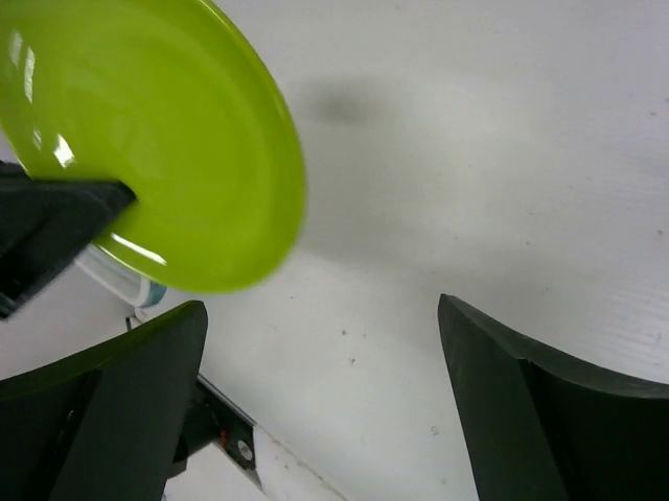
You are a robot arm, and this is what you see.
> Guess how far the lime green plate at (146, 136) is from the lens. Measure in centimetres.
18.7 cm
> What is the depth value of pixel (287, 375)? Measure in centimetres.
44.9 cm
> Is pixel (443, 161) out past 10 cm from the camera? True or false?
true
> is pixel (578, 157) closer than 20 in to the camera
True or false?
true
